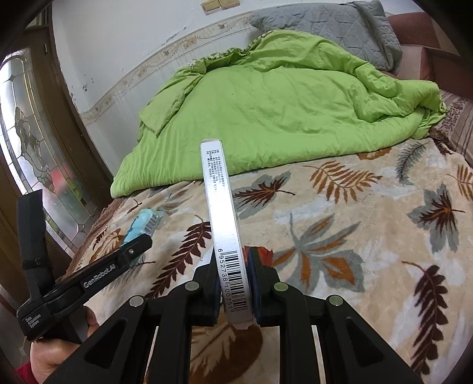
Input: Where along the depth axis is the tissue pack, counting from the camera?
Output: Around 19.8 cm.
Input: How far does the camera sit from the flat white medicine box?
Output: Around 9.9 cm.
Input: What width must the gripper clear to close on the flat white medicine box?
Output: Around 1.5 cm.
